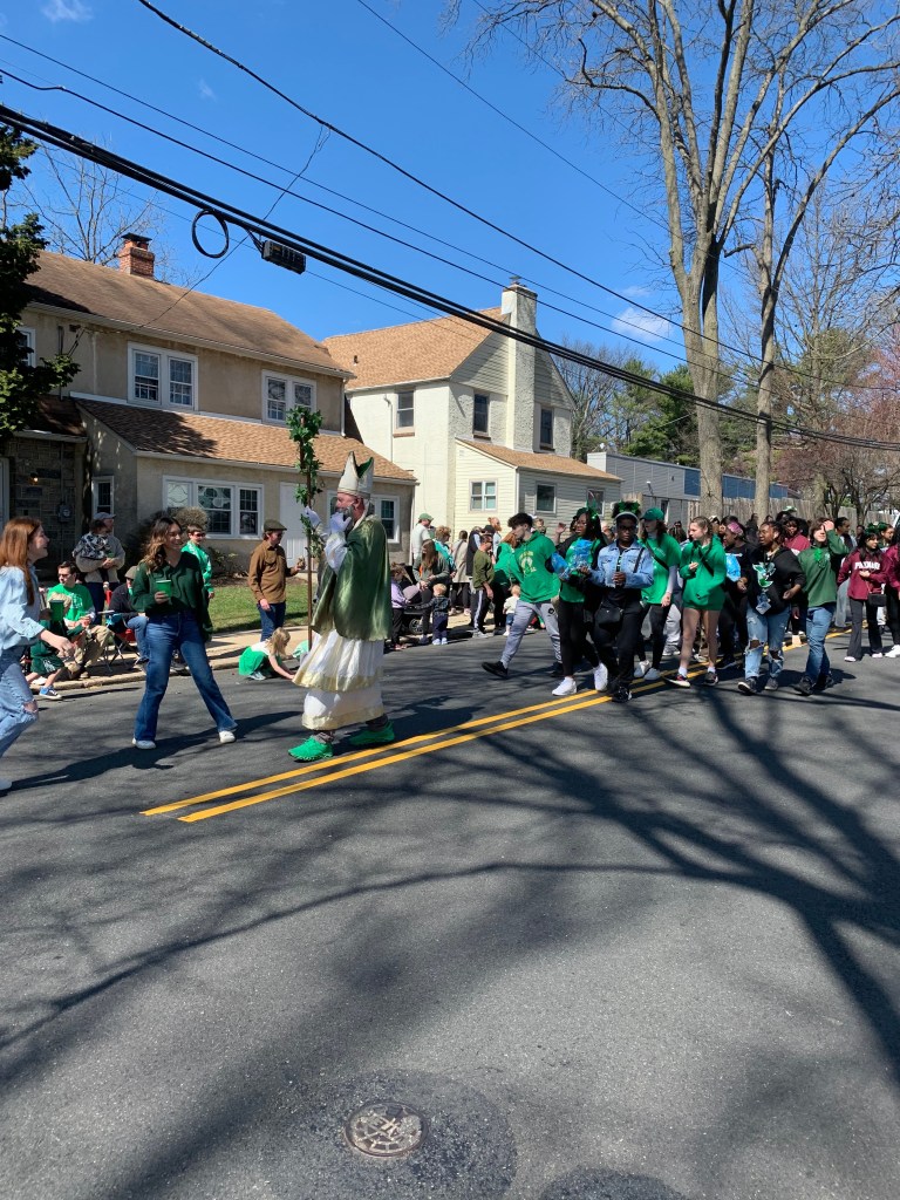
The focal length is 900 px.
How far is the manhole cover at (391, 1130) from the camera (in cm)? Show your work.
Edge pixels: (344, 1130), (427, 1130)
Real size ≈ 25.2 cm
Size in pixels = 427 - 344 = 83 px
Distance = focal length * real size / size in pixels = 900 * 25.2 / 83 = 273.3 cm
